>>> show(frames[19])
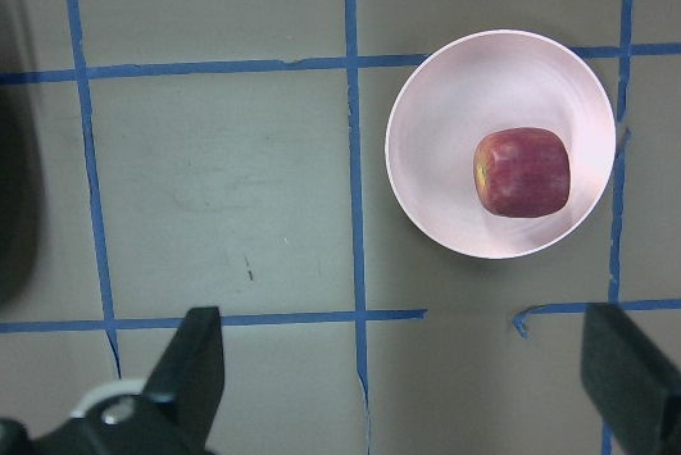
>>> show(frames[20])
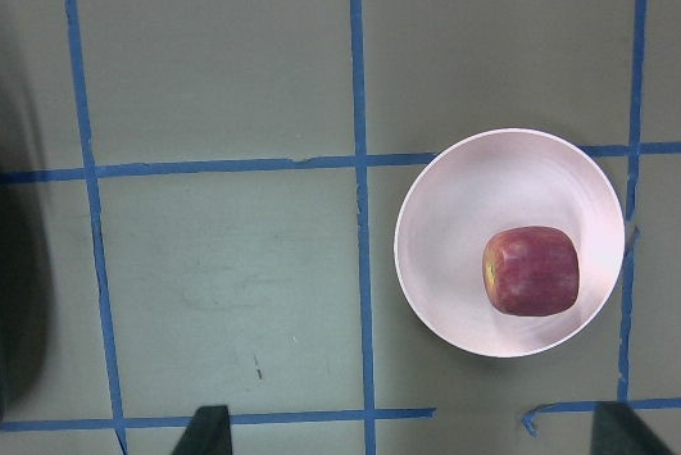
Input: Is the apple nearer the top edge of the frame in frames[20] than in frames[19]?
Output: No.
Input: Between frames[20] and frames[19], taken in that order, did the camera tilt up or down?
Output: Down.
